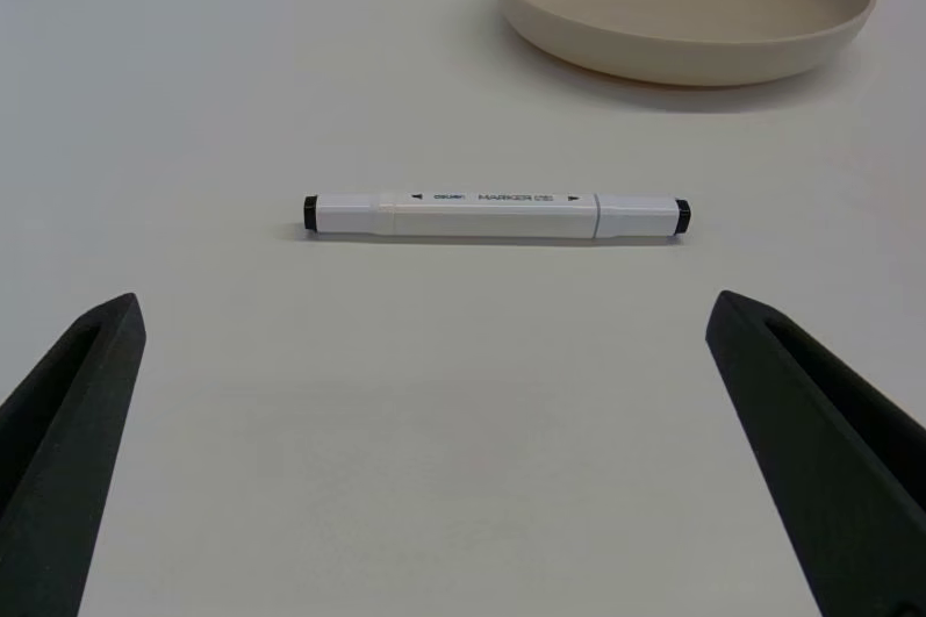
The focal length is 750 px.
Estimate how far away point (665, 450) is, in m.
0.225
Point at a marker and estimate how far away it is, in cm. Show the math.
Location: (381, 214)
Endpoints: (304, 212), (690, 218)
Span in pixels = √((690 − 304)² + (218 − 212)²) = 386 px
True span ≈ 15.2 cm
Depth = focal length × true span / span in pixels = 750 × 15.2 / 386 = 29.5 cm
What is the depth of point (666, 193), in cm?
32.9
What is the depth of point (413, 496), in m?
0.215
